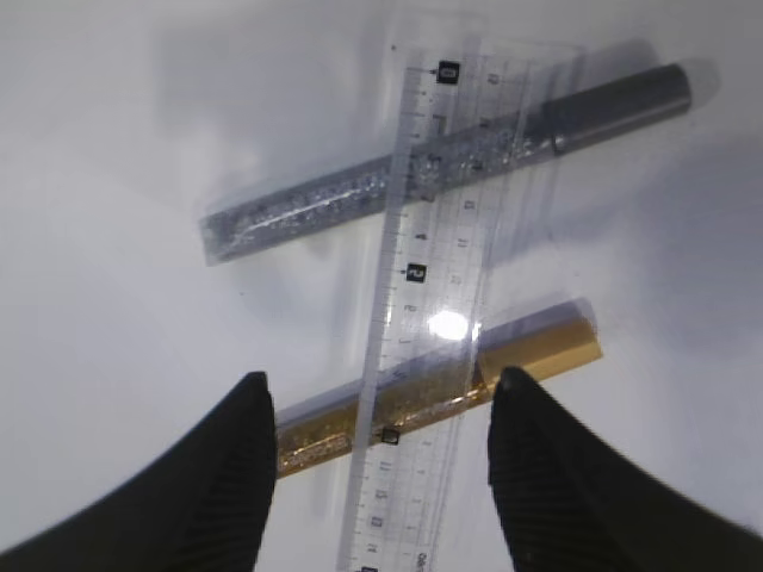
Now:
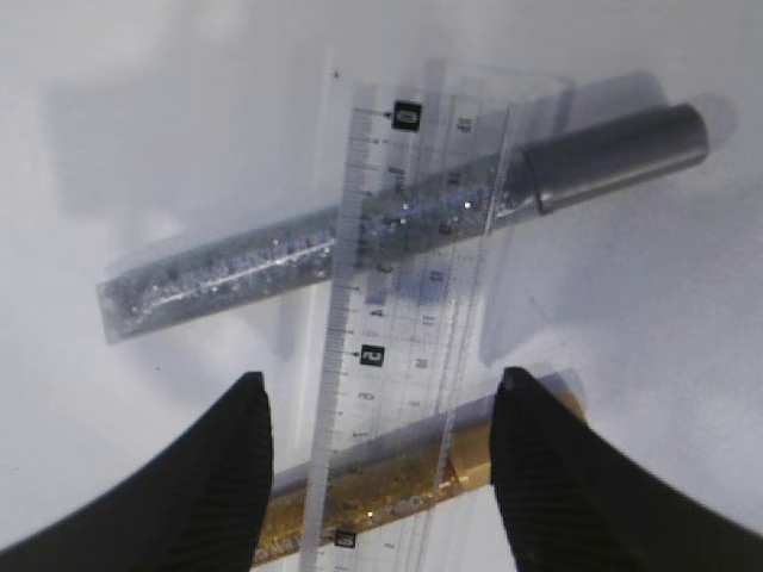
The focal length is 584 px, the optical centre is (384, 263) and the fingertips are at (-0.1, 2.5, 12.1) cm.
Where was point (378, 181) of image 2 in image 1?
[425, 126]
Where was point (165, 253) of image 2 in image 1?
[254, 192]
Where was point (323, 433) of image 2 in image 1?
[375, 340]
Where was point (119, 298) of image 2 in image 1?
[217, 228]
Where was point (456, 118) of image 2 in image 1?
[487, 74]
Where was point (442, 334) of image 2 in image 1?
[473, 255]
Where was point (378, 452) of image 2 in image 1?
[420, 357]
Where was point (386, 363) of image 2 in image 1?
[427, 280]
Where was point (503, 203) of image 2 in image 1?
[524, 145]
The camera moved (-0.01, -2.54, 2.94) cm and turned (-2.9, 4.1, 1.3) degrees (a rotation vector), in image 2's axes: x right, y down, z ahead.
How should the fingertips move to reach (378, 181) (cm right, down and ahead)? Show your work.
Same point in image 1: (425, 126)
Lens distortion: small
Without the rotation = (425, 126) rotated by (2.9, -4.1, -1.3) degrees = (380, 94)
Shift in y = 94 - 181 = -87 px
Pixels from centre = 94 - 263 = -169 px
Depth = (focal length * move down - pixels from centre * move ahead) / shift = (584 * (-2.54) - (-169) * 2.94) / (-87) = (-1483.36 - (-496.86)) / (-87) = -986.5 / (-87) = 11.3 cm
Right of the camera = (x - centre x) * depth / focal length = (378 - 384) * 11.3 / 584 = -0.1 cm
Down from the camera = (y - centre y) * depth / focal length = (181 - 263) * 11.3 / 584 = -1.6 cm
From the fingertips = (right, down, depth) - fingertips = (-0.1, -1.6, 11.3) - (-0.1, 2.5, 12.1) = (0.0, -4.1, -0.8) cm
Between the fingers? no
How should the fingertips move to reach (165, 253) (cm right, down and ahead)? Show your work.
Same point in image 1: (254, 192)
Lens distortion: small
Without the rotation = (254, 192) rotated by (2.9, -4.1, -1.3) degrees = (206, 164)
Shift in y = 164 - 253 = -89 px
Pixels from centre = 164 - 263 = -99 px
Depth = (focal length * move down - pixels from centre * move ahead) / shift = (584 * (-2.54) - (-99) * 2.94) / (-89) = (-1483.36 - (-291.06)) / (-89) = -1192.3 / (-89) = 13.4 cm
Right of the camera = (x - centre x) * depth / focal length = (165 - 384) * 13.4 / 584 = -5.0 cm
Down from the camera = (y - centre y) * depth / focal length = (253 - 263) * 13.4 / 584 = -0.2 cm
From the fingertips = (right, down, depth) - fingertips = (-5.0, -0.2, 13.4) - (-0.1, 2.5, 12.1) = (-4.9, -2.7, 1.3) cm
Between the fingers? no
